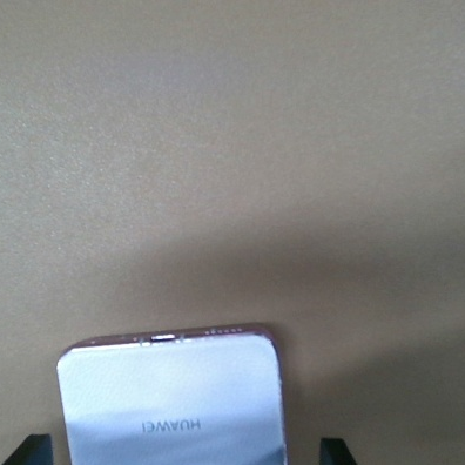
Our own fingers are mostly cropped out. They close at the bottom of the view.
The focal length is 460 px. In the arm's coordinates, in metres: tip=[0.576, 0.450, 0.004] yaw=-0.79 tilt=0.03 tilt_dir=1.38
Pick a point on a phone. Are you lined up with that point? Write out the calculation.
Phone: at (174, 411)
Going straight down, the gripper lands at: (190, 449)
Gap right in the picture ≈ -0.004 m
Gap up in the picture ≈ 0.020 m
Picture right, in the arm's axes = (cos(yaw), sin(yaw)) = (cos(-0.79), sin(-0.79)) = (0.704, -0.710)
Picture up, in the arm's axes = (-sin(yaw), cos(yaw)) = (0.710, 0.704)
Move = gap right · picture right + gap up · picture up = -0.004 · (0.704, -0.710) + 0.020 · (0.710, 0.704) = (0.011, 0.017) m
Target = tip + move = (0.576, 0.450) + (0.011, 0.017) = (0.587, 0.467) m
Length of the move = √(0.011² + 0.017²) = 0.02025 m
Lined up (within 0.02 m)? 0.02025 ≥ 0.02, so no
